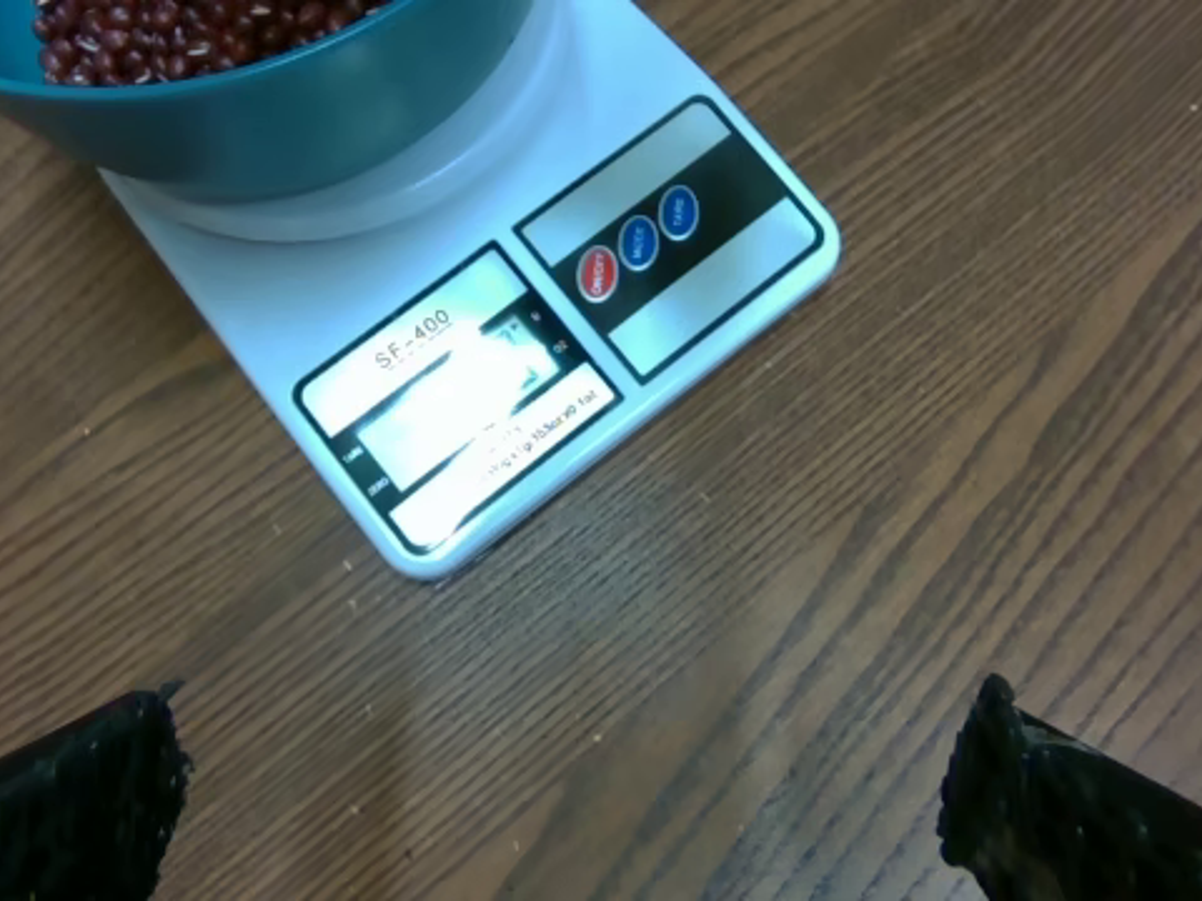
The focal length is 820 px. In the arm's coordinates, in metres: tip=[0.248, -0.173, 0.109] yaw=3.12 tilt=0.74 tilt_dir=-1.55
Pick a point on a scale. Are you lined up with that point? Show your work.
Scale: at (529, 376)
Spot straight below the gripper: (591, 712)
Error right in the image ≈ -0.016 m
Error up in the image ≈ 0.085 m
Image right, in the arm's axes = (cos(yaw), sin(yaw)) = (cos(3.12), sin(3.12)) = (-1.000, 0.022)
Image up, in the arm's axes = (-sin(yaw), cos(yaw)) = (-0.022, -1.000)
Move = error right × image right + error up × image up = -0.016 × (-1.000, 0.022) + 0.085 × (-0.022, -1.000) = (0.014, -0.085) m
New position = tip + move = (0.248, -0.173) + (0.014, -0.085) = (0.262, -0.258) m
Distance to move = √(0.014² + (-0.085)²) = 0.086 m
Lined up (within 0.02 m)? 0.086 ≥ 0.02, so no
